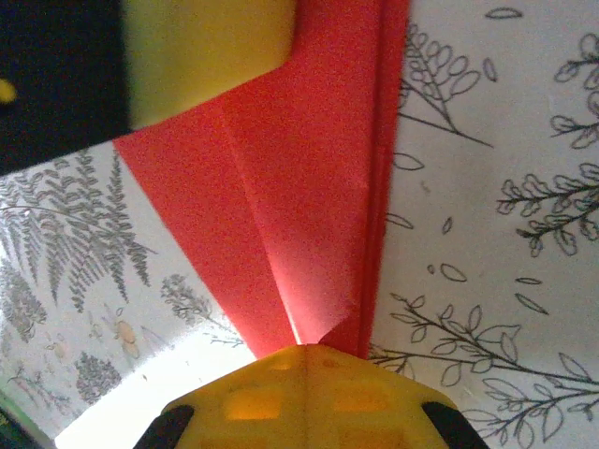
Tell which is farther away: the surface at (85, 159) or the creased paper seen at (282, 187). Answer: the surface at (85, 159)
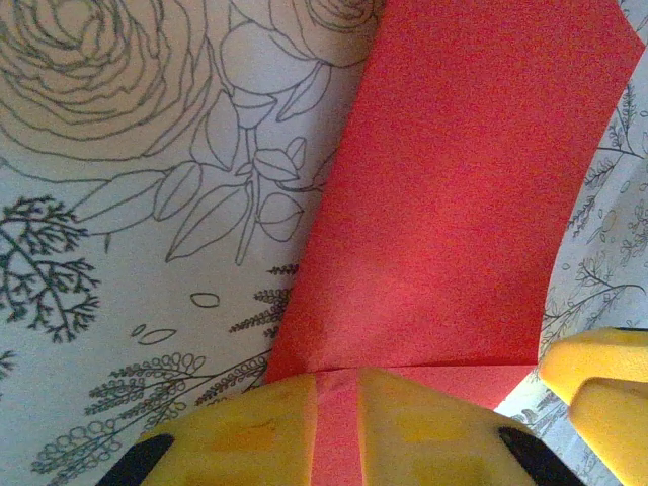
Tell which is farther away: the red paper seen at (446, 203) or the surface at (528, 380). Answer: the surface at (528, 380)
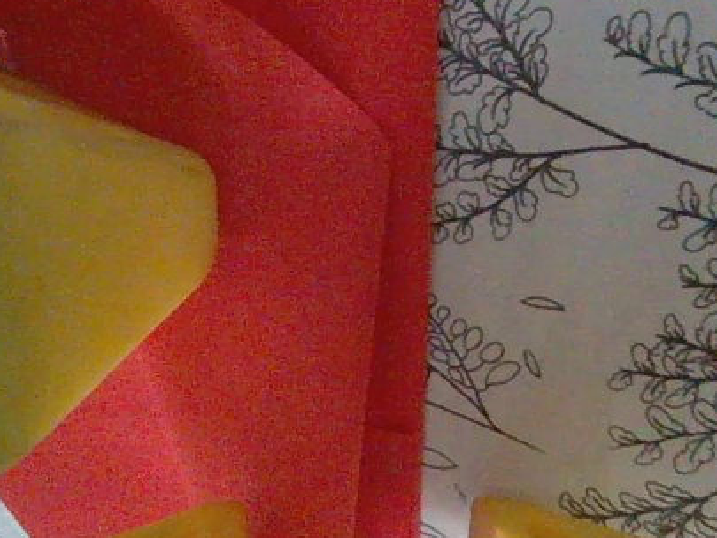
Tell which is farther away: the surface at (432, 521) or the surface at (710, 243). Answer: the surface at (432, 521)
